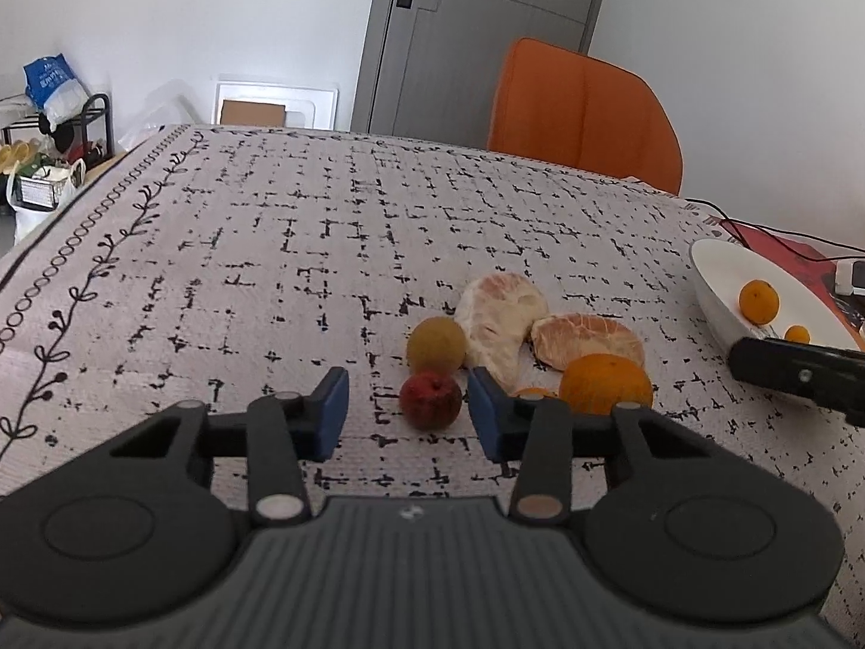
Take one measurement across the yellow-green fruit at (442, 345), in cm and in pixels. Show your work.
Physical span ≈ 2.7 cm
Opposite edges: (407, 345), (466, 345)
Apparent span = 466 − 407 = 59 px
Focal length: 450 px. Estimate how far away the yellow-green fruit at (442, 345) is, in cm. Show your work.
Depth = focal length × physical span ÷ apparent span = 450 × 2.7 ÷ 59 = 20.6 cm
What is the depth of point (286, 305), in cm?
21.5
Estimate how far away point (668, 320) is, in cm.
27.8
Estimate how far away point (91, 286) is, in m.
0.191
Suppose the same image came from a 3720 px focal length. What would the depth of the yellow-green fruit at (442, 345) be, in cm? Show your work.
Depth = focal length × physical span ÷ apparent span = 3720 × 2.7 ÷ 59 = 170.2 cm
